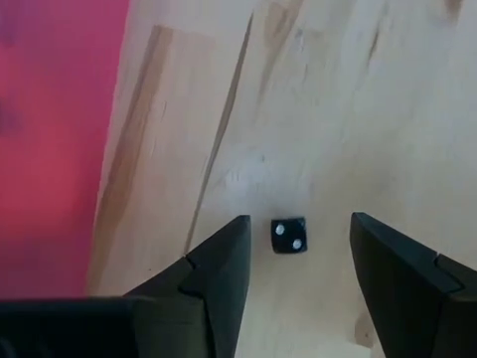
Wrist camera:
The end effector points straight at the tiny black die after shifting 1 cm to the left and 1 cm down.
Looking through the camera, the tiny black die is about 12 cm away.
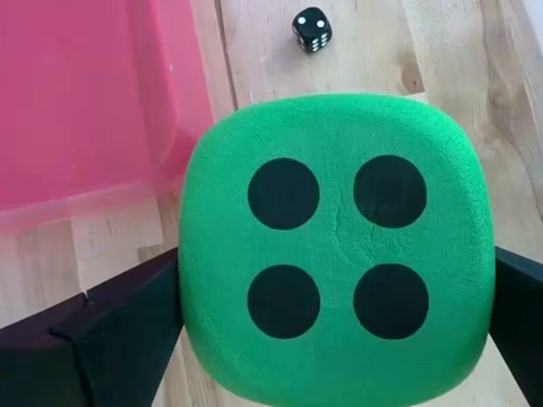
The end effector points straight at the tiny black die after shifting 1 cm to the left and 7 cm up.
Looking through the camera, the tiny black die is about 16 cm away.
